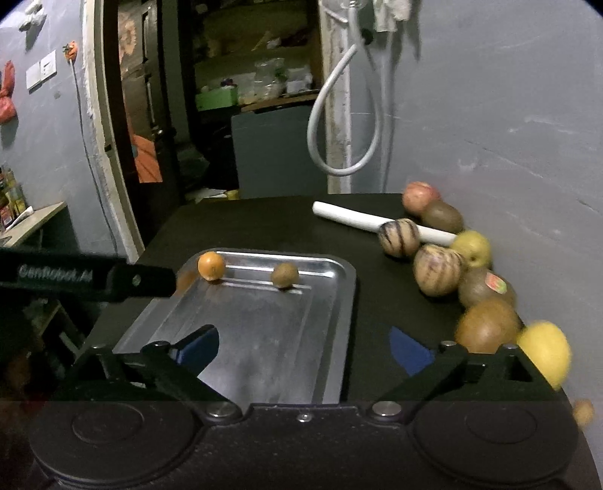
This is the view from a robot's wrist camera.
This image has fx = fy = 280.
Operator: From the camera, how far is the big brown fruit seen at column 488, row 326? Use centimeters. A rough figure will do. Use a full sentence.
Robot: Relative to the camera, the big brown fruit seen at column 488, row 326 sits at a depth of 19 centimeters.
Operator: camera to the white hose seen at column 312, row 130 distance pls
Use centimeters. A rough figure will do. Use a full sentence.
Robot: From the viewpoint of this photo, the white hose seen at column 312, row 130 is 58 centimeters away.
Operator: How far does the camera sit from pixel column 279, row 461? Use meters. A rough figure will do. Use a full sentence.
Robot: From the viewpoint of this photo, pixel column 279, row 461 is 0.04 meters away.
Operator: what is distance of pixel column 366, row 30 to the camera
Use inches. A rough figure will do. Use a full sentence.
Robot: The camera is separated from pixel column 366, row 30 by 21 inches.
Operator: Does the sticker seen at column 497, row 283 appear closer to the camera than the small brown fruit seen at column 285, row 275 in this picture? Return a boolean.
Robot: true
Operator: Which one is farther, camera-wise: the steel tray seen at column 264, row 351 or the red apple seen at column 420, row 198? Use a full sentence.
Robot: Between the red apple seen at column 420, row 198 and the steel tray seen at column 264, row 351, the one that lies farther from the camera is the red apple.
